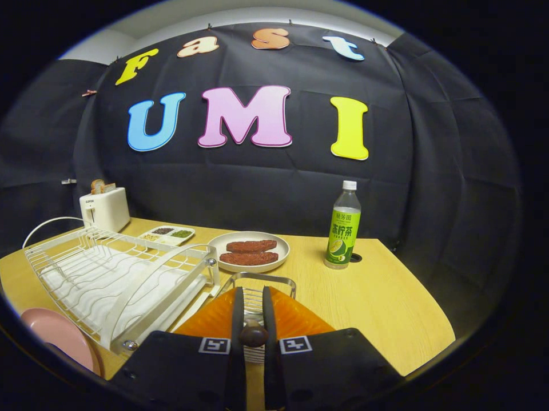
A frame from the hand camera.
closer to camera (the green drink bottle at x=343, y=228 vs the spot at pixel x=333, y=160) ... The green drink bottle at x=343, y=228
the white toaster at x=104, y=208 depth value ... 0.394 m
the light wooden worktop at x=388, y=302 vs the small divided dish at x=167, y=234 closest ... The light wooden worktop
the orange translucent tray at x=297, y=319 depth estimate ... 0.089 m
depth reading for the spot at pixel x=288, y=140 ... 0.632 m
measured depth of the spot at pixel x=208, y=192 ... 0.667 m
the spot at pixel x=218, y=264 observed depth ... 0.346 m
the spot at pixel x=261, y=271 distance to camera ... 0.357 m
